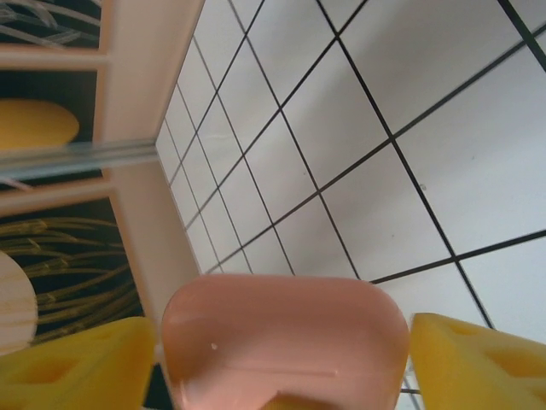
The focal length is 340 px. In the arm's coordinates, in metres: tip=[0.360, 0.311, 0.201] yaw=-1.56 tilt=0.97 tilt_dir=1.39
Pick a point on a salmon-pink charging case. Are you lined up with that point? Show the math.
Salmon-pink charging case: at (249, 339)
Where the gripper would land if lowered vertically: (280, 333)
Gap right in the image ≈ 0.005 m (as if seen from straight overhead; perspective puts the point's pixel left of the landing spot)
Gap up in the image ≈ 0.007 m
Image right, in the arm's axes = (cos(yaw), sin(yaw)) = (cos(-1.56), sin(-1.56)) = (0.011, -1.000)
Image up, in the arm's axes = (-sin(yaw), cos(yaw)) = (1.000, 0.011)
Move = gap right × image right + gap up × image up = 0.005 × (0.011, -1.000) + 0.007 × (1.000, 0.011) = (0.007, -0.005) m
Target = tip + move = (0.360, 0.311) + (0.007, -0.005) = (0.367, 0.306) m
Length of the move = √(0.007² + (-0.005)²) = 0.009 m
Lined up (within 0.02 m)? 0.009 < 0.02, so yes
